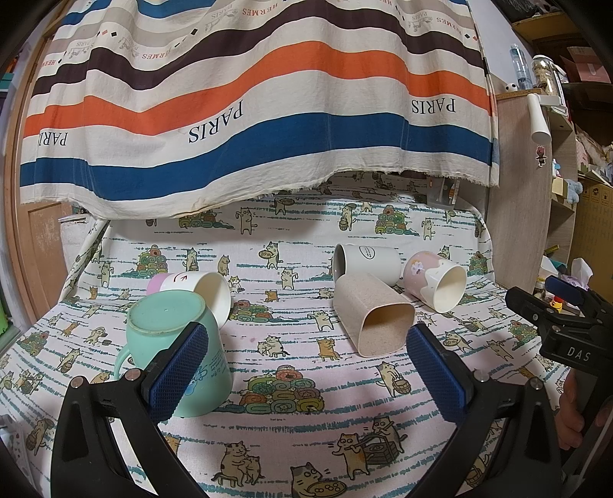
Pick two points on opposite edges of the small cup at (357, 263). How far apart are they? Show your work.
Real size ≈ 13.1 cm
Opposite edges: (332, 262), (401, 267)
Apparent size = √((401 − 332)² + (267 − 262)²) = 69 px
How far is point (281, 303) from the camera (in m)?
0.363
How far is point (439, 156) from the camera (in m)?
0.422
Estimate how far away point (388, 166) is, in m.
0.375
